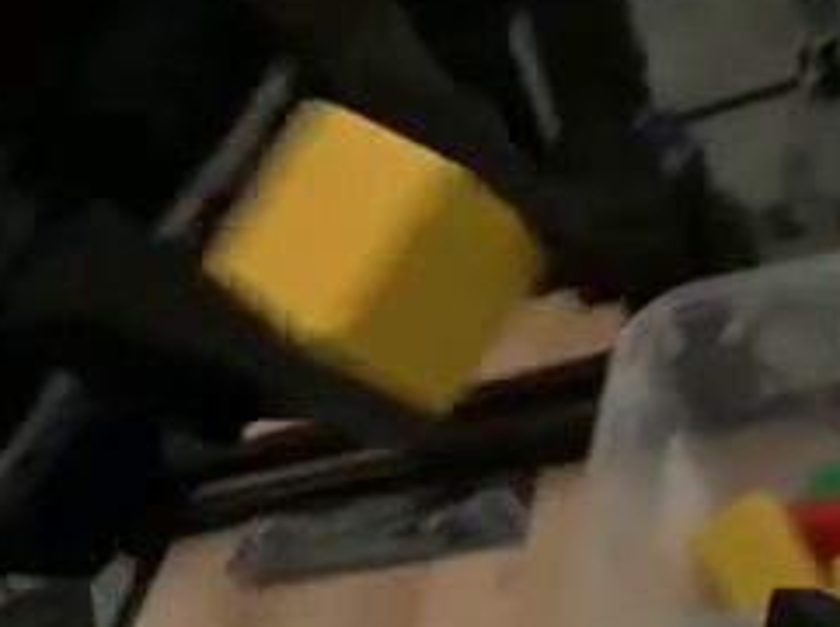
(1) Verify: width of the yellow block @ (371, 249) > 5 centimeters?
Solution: No
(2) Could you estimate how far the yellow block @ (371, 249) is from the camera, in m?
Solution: The depth is 0.155 meters.
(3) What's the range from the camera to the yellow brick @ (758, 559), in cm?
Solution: I'd estimate 43.5 centimeters.
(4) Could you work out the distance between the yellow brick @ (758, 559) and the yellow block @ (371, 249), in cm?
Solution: Approximately 33.2 centimeters.
